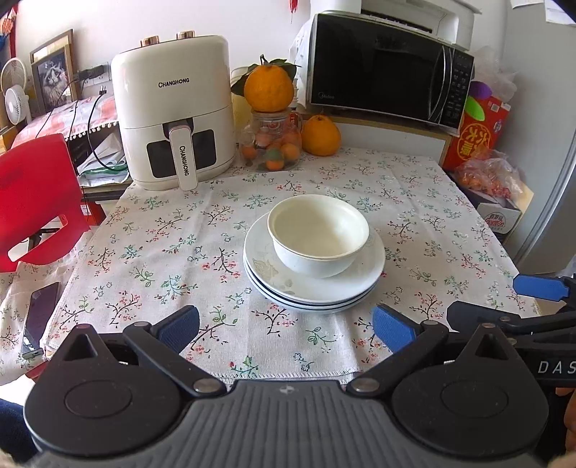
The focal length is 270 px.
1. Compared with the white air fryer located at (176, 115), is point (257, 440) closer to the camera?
Yep
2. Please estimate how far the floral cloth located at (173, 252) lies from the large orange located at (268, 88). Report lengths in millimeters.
335 mm
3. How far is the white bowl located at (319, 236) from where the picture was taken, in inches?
13.6 in
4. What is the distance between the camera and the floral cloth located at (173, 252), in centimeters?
37.2 cm
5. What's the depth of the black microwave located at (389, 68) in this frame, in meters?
0.532 m
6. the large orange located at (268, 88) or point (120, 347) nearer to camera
Point (120, 347)
